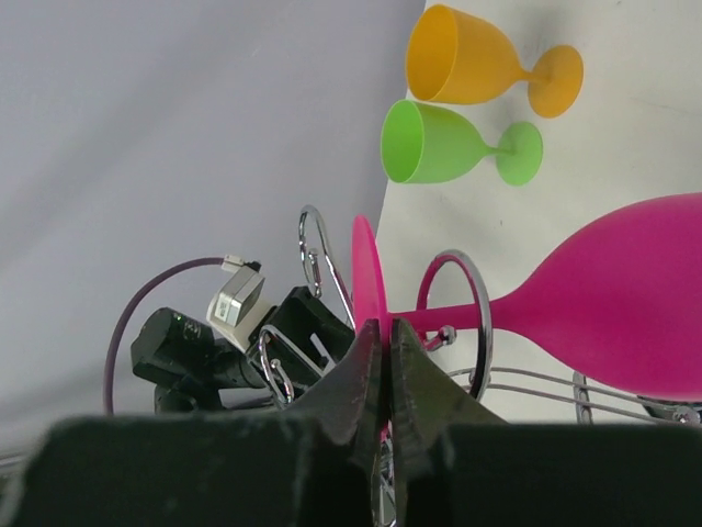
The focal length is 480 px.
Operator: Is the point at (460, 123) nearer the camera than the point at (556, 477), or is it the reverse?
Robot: point at (556, 477)
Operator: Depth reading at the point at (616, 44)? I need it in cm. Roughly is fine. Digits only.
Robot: 43
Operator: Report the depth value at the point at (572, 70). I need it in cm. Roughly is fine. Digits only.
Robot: 47
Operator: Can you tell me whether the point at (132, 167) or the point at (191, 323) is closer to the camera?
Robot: point at (191, 323)
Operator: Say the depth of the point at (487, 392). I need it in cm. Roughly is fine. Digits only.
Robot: 61
